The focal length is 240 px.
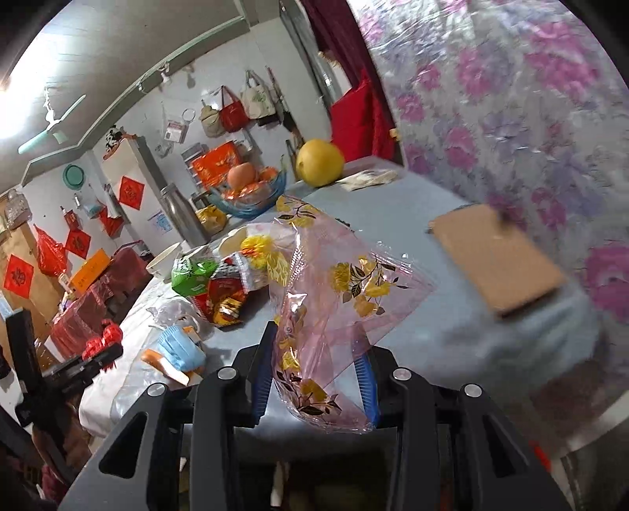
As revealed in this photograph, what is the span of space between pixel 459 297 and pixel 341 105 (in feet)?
3.670

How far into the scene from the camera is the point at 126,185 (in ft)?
6.345

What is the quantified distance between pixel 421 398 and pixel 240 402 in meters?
0.058

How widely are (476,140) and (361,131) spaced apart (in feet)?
1.980

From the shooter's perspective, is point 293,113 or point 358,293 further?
point 293,113

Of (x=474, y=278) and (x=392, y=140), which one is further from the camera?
(x=392, y=140)

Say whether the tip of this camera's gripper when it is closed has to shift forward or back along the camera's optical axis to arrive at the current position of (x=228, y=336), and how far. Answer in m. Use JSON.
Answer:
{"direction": "forward", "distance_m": 0.134}

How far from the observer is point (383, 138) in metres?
0.840

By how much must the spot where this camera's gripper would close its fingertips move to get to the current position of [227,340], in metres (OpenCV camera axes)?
(-0.104, 0.048, 0.129)

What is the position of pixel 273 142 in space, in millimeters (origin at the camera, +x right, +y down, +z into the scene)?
(-455, -1326, 2303)

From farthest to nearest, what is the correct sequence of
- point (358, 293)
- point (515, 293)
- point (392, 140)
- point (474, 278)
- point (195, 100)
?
point (195, 100) → point (392, 140) → point (474, 278) → point (515, 293) → point (358, 293)

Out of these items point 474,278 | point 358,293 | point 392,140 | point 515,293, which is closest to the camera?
point 358,293

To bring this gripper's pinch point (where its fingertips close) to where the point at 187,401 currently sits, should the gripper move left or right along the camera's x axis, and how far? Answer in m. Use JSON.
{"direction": "left", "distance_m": 0.046}

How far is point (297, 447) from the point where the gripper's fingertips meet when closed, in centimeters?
10.8

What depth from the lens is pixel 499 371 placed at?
0.403ft

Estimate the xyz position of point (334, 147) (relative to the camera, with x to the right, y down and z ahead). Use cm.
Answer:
(4.7, -32.0, 59.1)

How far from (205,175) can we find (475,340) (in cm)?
240.9

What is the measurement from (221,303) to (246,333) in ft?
0.186

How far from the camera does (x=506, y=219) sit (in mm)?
201

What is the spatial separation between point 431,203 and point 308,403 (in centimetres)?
33.3

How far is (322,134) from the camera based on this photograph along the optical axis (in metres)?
2.180

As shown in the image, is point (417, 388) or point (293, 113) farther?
point (293, 113)

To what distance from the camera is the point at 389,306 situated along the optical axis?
9.7 centimetres

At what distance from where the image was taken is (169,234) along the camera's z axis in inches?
91.72

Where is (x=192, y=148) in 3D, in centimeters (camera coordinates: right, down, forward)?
(-130.6, -125.0, 208.9)

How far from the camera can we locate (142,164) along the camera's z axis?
75.71 inches

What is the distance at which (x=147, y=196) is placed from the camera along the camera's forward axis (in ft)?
6.741
